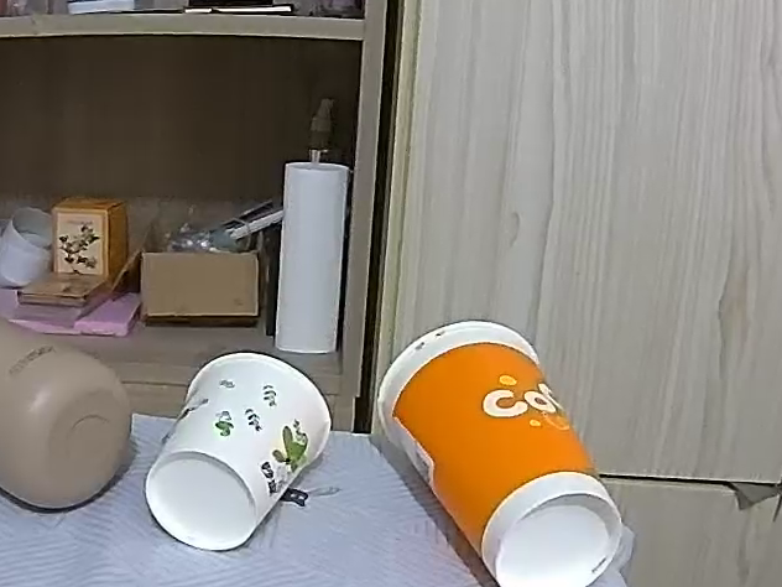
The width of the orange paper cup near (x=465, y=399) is 68 mm.
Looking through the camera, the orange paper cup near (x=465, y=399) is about 424 mm away.
